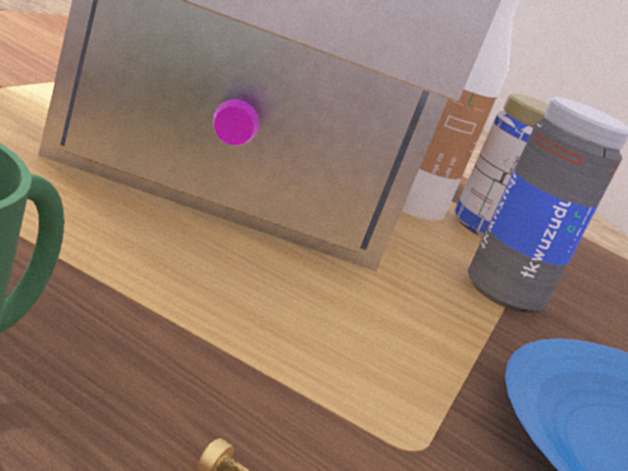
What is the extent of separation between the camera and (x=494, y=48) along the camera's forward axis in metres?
0.63

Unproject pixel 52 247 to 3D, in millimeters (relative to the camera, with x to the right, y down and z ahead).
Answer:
(-104, 5, 326)

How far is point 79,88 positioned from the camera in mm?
509

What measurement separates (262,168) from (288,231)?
5.2 centimetres

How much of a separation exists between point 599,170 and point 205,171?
259 mm

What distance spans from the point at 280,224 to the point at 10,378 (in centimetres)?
23.2

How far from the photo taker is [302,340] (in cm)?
44.1

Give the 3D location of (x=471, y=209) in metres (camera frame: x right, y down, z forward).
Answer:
(0.136, -0.022, 0.690)

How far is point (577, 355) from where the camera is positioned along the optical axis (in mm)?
500

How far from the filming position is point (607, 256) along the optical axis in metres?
0.77

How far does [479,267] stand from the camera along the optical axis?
578 millimetres

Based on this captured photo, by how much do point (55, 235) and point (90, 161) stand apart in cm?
22.6

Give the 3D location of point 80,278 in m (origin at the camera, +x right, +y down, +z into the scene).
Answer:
(-0.121, 0.022, 0.424)

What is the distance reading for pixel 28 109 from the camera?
608 mm

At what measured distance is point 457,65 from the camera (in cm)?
35.7

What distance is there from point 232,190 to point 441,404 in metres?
0.20

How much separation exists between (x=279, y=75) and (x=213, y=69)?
1.60 inches

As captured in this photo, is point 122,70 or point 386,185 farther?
point 386,185

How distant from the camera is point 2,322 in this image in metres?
0.32
